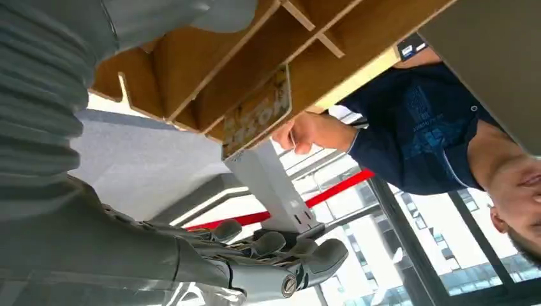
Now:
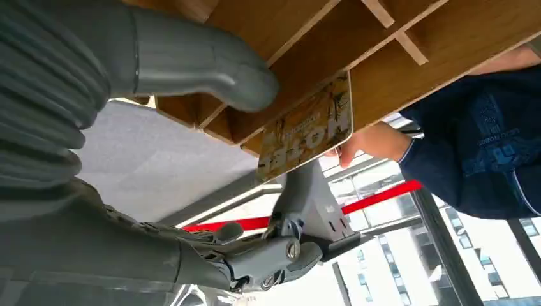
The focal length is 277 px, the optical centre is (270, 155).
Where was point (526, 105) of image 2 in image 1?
[447, 93]
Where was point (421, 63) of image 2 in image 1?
[339, 56]
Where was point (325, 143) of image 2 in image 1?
[272, 119]
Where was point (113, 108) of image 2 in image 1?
hidden
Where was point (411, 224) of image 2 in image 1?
[371, 211]
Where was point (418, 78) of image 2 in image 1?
[339, 67]
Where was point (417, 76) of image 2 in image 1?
[339, 66]
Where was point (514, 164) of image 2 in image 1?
[442, 144]
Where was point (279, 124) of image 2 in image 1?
[237, 111]
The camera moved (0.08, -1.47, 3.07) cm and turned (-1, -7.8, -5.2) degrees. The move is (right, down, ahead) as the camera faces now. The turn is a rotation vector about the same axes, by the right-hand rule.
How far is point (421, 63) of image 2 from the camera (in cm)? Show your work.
In image 1: (339, 56)
Lens distortion: small
With the camera's turn undone = (339, 56) rotated by (1, 7.8, 5.2) degrees = (391, 54)
Disparity in x = 391 - 421 = -30 px
Pixels from centre = 391 - 270 = 121 px
Depth = (focal length · move right - pixels from centre · move ahead) / disparity = (277 · 0.08 - 121 · 3.07) / (-30) = (22.16 - 371.47) / (-30) = -349.31 / (-30) = 11.6 cm
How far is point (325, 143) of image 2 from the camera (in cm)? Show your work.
In image 1: (272, 119)
Lens distortion: small
With the camera's turn undone = (272, 119) rotated by (1, 7.8, 5.2) degrees = (314, 116)
Disparity in y = 116 - 143 = -27 px
Pixels from centre = 116 - 155 = -39 px
Depth = (focal length · move down - pixels from centre · move ahead) / disparity = (277 · (-1.47) - (-39) · 3.07) / (-27) = (-407.19 - (-119.73)) / (-27) = -287.46 / (-27) = 10.6 cm
